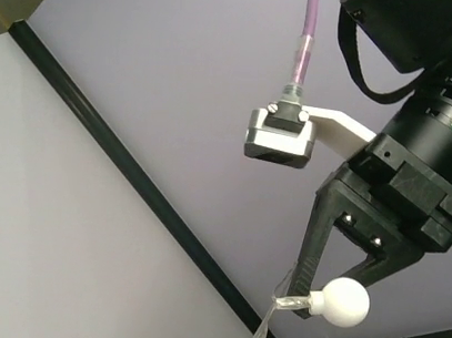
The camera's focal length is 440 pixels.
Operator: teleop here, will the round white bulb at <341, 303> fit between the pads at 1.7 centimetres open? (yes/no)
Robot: No
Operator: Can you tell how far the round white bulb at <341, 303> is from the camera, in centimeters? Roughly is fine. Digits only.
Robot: 25
